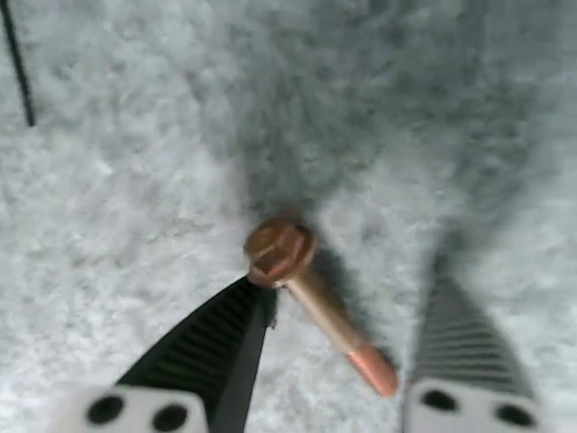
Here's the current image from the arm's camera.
The distance from the copper bolt at pixel [315, 308] to the spot at pixel [316, 161] is 4.2 centimetres.
The copper bolt at pixel [315, 308] lies at roughly 11.6 centimetres from the camera.
From the lens, the spot at pixel [564, 24] is about 8.6 centimetres away.
Relative to the camera, the spot at pixel [258, 346] sits at a depth of 11.7 centimetres.
Along the camera's viewing axis, the spot at pixel [154, 228] is 11.7 centimetres out.
The spot at pixel [258, 346] lies at a distance from the spot at pixel [154, 228] of about 4.5 centimetres.
As far as I can tell, the spot at pixel [316, 161] is 10.4 centimetres from the camera.
